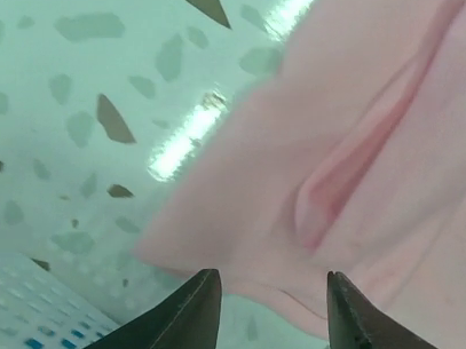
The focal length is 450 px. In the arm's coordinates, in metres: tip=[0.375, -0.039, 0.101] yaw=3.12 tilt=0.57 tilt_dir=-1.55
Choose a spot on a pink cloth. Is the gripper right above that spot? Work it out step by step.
Pink cloth: at (445, 148)
Going straight down, the gripper lands at: (283, 206)
Gap right in the image: about 0.084 m
Gap up in the image: about 0.032 m
Image right, in the arm's axes = (cos(yaw), sin(yaw)) = (cos(3.12), sin(3.12)) = (-1.000, 0.022)
Image up, in the arm's axes = (-sin(yaw), cos(yaw)) = (-0.022, -1.000)
Move = gap right * image right + gap up * image up = 0.084 * (-1.000, 0.022) + 0.032 * (-0.022, -1.000) = (-0.085, -0.030) m
Target = tip + move = (0.375, -0.039) + (-0.085, -0.030) = (0.290, -0.069) m
Distance to move = sqrt((-0.085)^2 + (-0.030)^2) = 0.090 m
Lined up (within 0.02 m)? 0.090 >= 0.02, so no
